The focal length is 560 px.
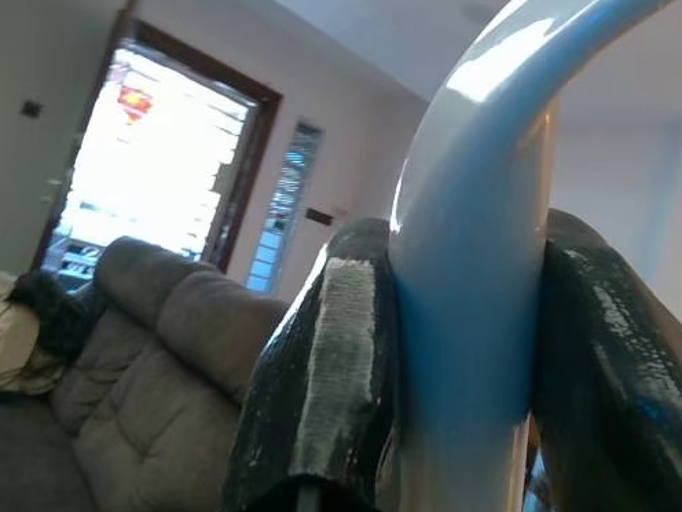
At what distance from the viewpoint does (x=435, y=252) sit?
7.0 centimetres

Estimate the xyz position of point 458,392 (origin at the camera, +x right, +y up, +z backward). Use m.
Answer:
(0.017, -0.019, -0.080)

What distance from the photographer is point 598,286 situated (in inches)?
2.51

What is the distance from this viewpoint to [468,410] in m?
0.080

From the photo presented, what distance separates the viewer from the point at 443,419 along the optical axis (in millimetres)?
82

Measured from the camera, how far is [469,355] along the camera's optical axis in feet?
0.252

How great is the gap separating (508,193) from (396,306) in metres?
0.022

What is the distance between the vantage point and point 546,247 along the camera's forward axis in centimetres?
7.8

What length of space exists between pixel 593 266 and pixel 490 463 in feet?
0.123

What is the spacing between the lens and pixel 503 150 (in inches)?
2.48

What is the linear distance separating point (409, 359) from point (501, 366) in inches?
0.51

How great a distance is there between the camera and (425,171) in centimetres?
7.0

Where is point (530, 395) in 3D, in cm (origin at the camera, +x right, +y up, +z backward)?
(2.8, -2.0, -8.1)

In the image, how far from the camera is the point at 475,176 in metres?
0.064

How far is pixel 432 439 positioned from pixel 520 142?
0.151 ft

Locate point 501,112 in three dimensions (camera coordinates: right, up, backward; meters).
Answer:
(0.018, 0.016, -0.062)

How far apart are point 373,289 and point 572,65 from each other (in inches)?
1.43
